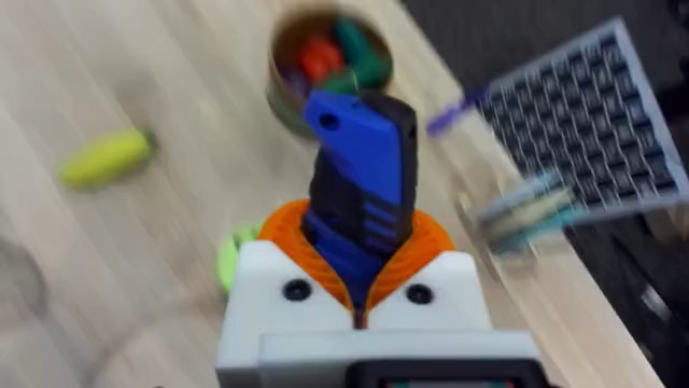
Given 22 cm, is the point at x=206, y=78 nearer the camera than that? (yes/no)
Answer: no
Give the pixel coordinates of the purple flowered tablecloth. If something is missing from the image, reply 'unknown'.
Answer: unknown
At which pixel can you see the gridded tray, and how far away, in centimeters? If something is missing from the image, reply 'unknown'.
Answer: x=587, y=119, 136.7 cm
